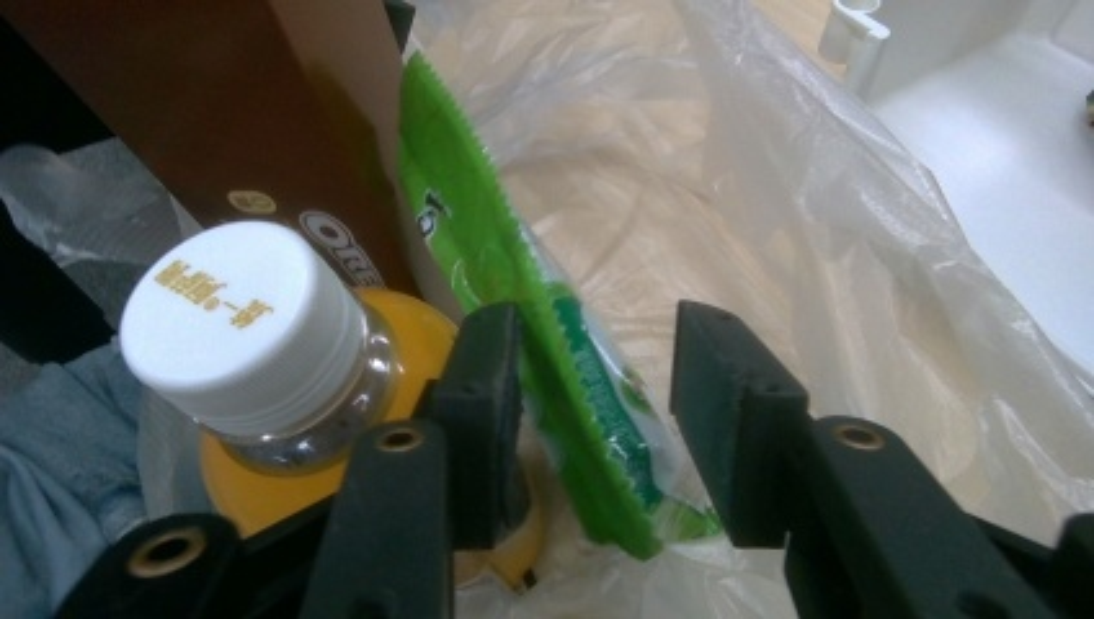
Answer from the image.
- Which is closest to the camera between the green snack bag and the white cap? Use a full sentence.
- Of the green snack bag and the white cap, the one in front from the camera's view is the white cap.
- Could you tell me whether the white cap would fit into a gap 3 inches wide?
- yes
